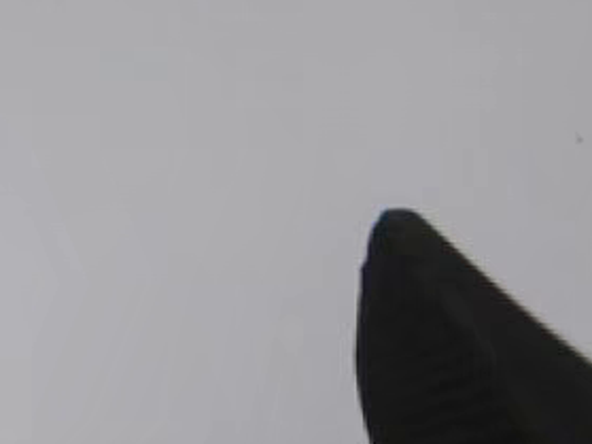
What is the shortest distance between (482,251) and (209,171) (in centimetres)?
10.2

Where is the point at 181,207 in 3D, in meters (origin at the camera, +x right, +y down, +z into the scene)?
(-0.042, -0.005, 0.381)

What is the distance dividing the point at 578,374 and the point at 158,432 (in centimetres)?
26.3

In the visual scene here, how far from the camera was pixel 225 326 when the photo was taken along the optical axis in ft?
1.182

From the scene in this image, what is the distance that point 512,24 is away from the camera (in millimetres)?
443

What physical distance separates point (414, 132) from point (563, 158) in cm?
5.5

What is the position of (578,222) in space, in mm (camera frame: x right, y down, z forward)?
(101, -1, 397)

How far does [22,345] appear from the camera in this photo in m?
0.348

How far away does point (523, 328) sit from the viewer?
0.319 ft

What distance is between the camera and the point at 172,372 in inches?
13.76

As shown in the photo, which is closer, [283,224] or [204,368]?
[204,368]

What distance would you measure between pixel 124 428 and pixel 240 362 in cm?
4.4

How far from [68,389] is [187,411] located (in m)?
0.039

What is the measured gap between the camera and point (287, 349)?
35.9 cm

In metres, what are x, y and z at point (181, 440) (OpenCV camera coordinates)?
(-0.037, 0.068, 0.339)

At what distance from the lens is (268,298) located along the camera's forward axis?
0.367 meters

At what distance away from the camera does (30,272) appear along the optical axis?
36.2 cm

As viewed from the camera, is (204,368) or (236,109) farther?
(236,109)

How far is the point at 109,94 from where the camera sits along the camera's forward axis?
1.323ft

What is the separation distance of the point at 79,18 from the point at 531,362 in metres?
0.361

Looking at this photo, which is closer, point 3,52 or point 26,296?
point 26,296
